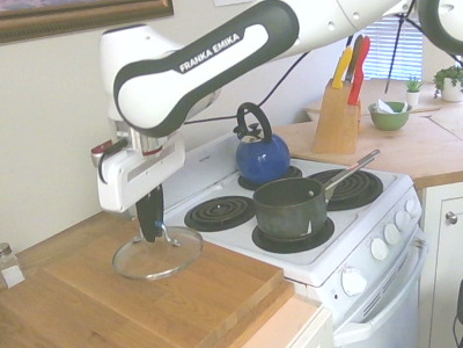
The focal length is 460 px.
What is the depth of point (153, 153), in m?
0.73
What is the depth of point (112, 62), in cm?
65.6
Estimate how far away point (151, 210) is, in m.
0.77
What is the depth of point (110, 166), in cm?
66.8
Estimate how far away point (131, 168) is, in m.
0.70
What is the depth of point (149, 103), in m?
0.57
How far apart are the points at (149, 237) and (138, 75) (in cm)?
33.1
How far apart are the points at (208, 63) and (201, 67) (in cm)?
1.0
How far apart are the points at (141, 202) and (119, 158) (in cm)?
10.3
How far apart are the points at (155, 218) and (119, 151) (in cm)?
15.2
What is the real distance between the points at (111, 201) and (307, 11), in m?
0.39
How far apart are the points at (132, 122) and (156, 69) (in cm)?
7.6
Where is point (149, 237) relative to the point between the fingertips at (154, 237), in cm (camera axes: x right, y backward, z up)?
-0.5, 1.1, 0.2
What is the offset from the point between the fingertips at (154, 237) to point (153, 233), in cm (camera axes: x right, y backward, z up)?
0.3, 1.8, 0.8
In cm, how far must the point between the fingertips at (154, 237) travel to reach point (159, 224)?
2.7
